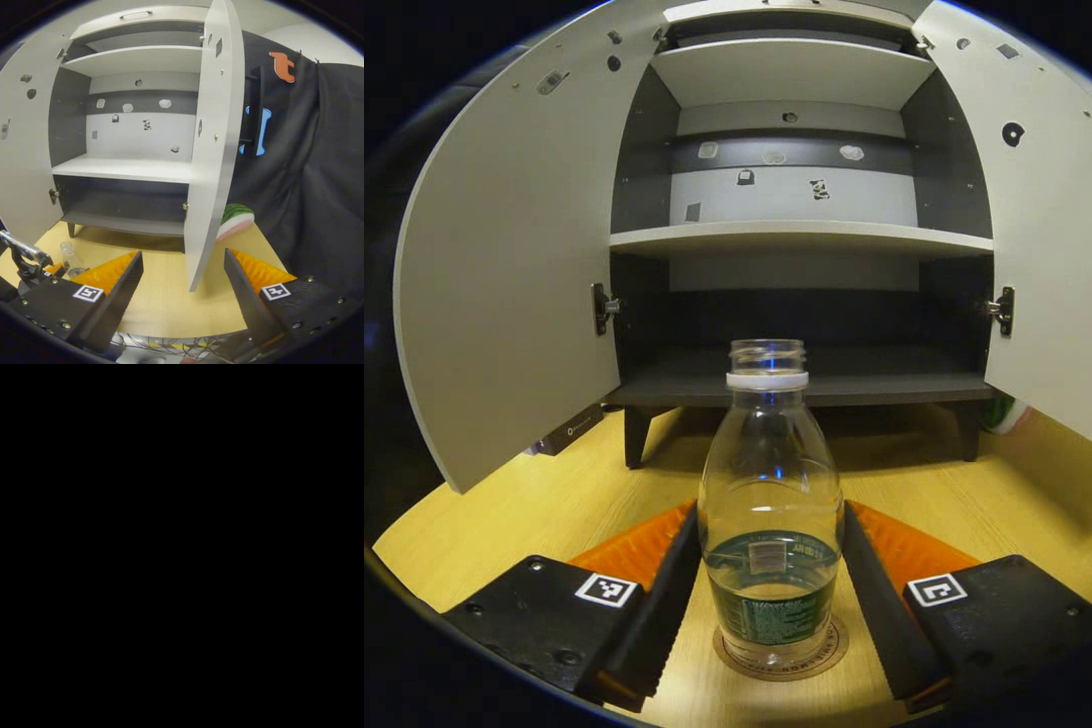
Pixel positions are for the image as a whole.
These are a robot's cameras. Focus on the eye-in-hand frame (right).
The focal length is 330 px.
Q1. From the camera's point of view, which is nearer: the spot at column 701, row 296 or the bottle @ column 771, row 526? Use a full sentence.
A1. Weighing the spot at column 701, row 296 against the bottle @ column 771, row 526 for camera distance, the nearer is the bottle @ column 771, row 526.

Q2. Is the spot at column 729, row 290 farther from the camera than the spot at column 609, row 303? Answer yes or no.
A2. Yes

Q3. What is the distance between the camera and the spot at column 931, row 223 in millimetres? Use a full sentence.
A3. The spot at column 931, row 223 has a depth from the camera of 444 millimetres.

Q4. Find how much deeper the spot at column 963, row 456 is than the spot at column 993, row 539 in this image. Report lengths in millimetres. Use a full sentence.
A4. The depth of the spot at column 963, row 456 exceeds that of the spot at column 993, row 539 by 154 millimetres.

